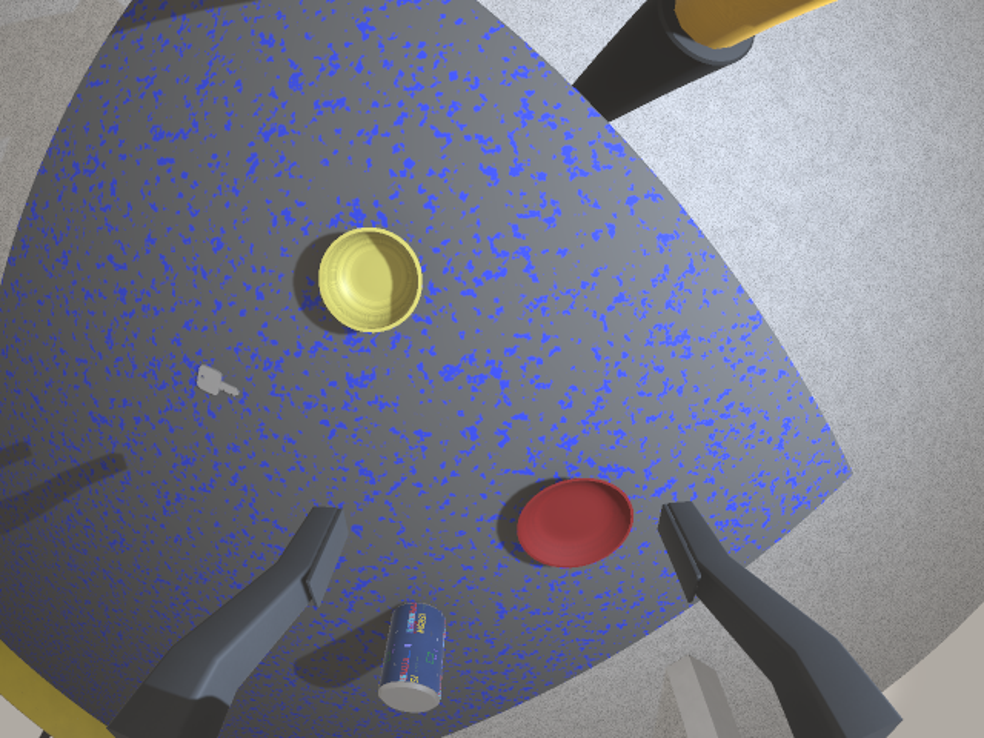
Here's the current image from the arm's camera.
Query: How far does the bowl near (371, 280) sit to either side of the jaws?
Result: Left: 0.105 m
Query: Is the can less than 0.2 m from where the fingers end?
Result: No
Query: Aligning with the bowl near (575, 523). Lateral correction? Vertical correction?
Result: Right: 0.079 m, down: 0.224 m
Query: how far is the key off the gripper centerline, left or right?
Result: Left: 0.276 m
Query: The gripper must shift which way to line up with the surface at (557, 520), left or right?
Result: Right
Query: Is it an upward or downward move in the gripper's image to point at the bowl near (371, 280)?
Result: Up
